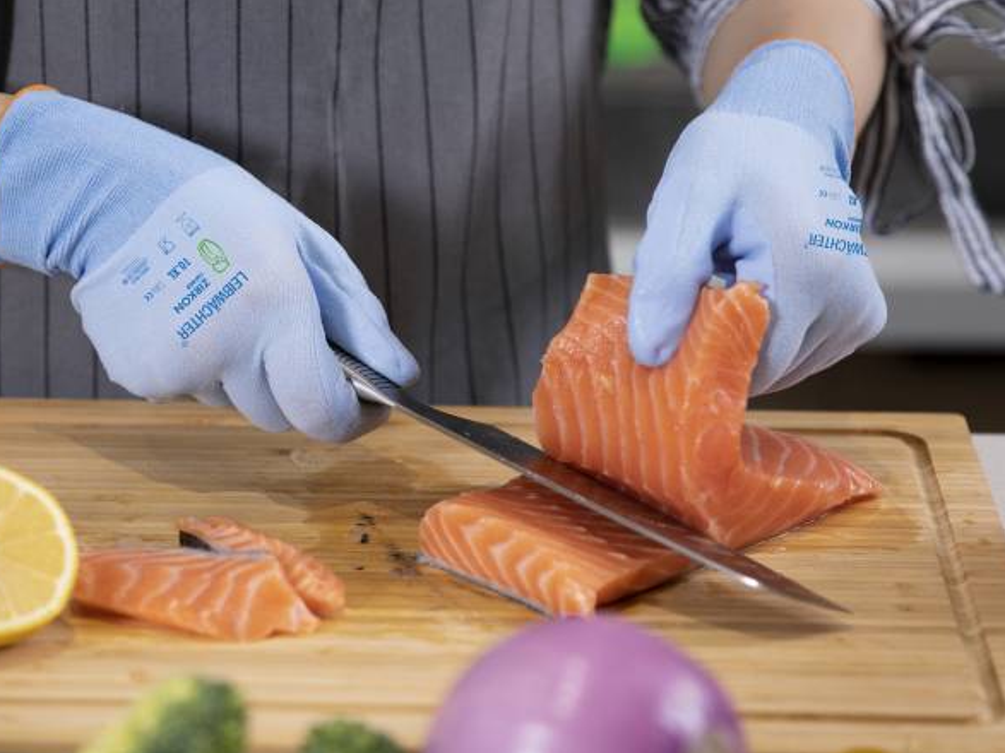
point 1004,721/the fabric bow on sleeve farther from lens ... fabric bow on sleeve
viewer distance to the blue cut-resistant glove located at 182,266 (inches) ... 42.4
the raw salmon fillet located at 642,459 depth (inches) ... 41.6
distance from camera to the kitchen knife (inches) ... 42.1
